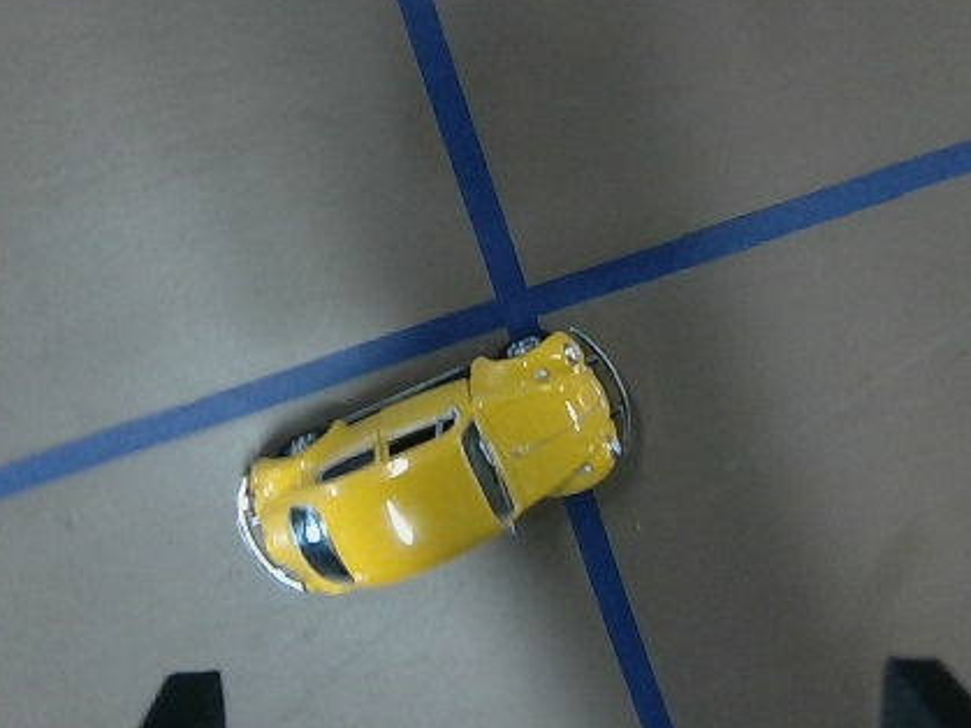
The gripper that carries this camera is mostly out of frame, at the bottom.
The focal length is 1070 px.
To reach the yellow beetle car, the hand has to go left.
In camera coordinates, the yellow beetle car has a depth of 30.8 cm.
